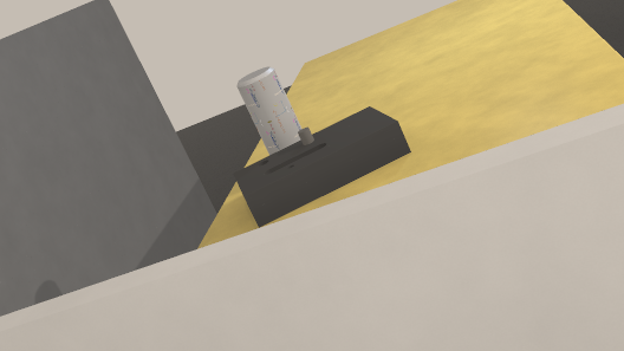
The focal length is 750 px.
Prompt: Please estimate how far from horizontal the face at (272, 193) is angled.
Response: 90 deg

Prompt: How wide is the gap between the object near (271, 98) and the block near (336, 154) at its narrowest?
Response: 16 mm

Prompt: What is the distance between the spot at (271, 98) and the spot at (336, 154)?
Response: 145 mm

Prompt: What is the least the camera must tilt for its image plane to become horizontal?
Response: 72 deg

